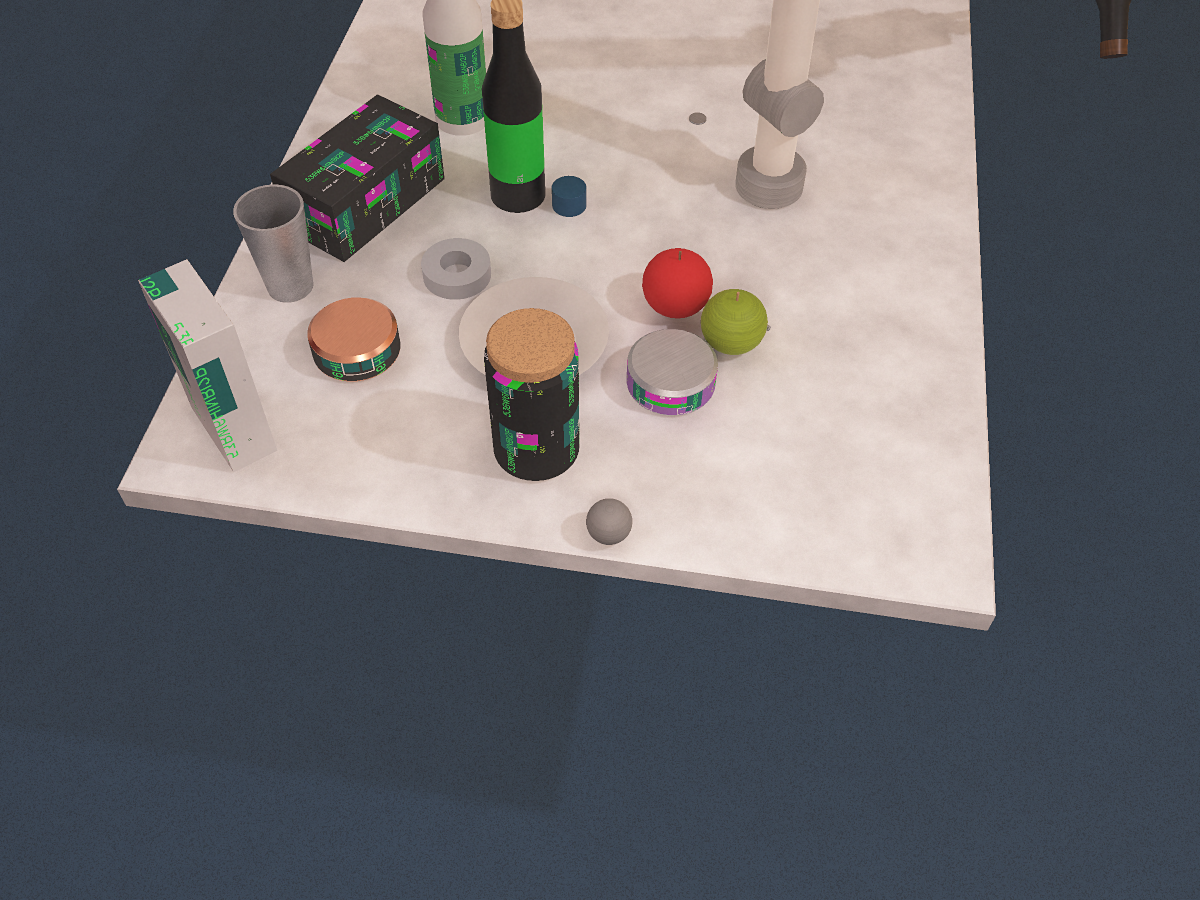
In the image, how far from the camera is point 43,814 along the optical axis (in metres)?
1.540

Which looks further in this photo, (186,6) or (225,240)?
(186,6)

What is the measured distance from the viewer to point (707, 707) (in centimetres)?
163.8

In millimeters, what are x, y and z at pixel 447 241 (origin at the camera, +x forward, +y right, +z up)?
(1226, -158, 215)

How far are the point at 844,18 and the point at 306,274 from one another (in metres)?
0.779

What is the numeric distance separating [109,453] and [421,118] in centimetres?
94.2

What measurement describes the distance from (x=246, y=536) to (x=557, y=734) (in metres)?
0.575

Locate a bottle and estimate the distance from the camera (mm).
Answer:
(513, 115), 1180 mm

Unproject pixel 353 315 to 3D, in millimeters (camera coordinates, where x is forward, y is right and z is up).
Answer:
(1139, -237, 129)

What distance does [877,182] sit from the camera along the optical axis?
51.81 inches

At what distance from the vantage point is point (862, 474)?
1073 millimetres

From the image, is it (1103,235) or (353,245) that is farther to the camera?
(1103,235)

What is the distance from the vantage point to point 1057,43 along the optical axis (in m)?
2.590

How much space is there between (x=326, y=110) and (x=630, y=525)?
68.8 cm

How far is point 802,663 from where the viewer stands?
1.680 meters

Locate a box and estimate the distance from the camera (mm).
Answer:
[364, 174], 1201 mm

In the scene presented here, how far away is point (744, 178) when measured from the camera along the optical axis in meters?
1.272

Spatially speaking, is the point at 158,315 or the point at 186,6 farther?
the point at 186,6

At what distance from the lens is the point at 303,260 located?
3.823ft
